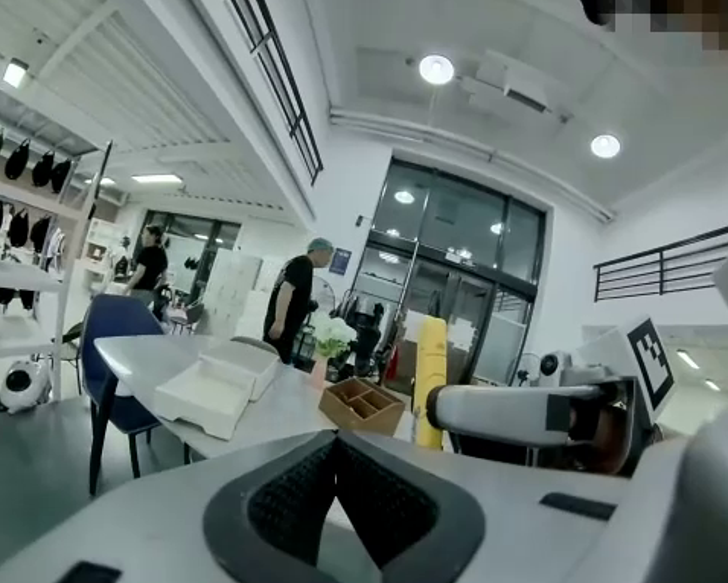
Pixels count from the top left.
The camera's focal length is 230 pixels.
Looking at this photo, what's the depth of the spot at column 494, row 197? (Unit: metres)
Answer: 4.57 m
how far past the spot at column 267, row 433 is the spot at column 267, row 244, depth-wise
(Unit: metres)
Answer: 3.68 m
Tell me: the spot at column 335, row 349 or the spot at column 201, row 279, which is nearer the camera?
Answer: the spot at column 335, row 349
Identify the one closer to the camera: the spot at column 358, row 372 or the spot at column 404, row 133.
Answer: the spot at column 358, row 372
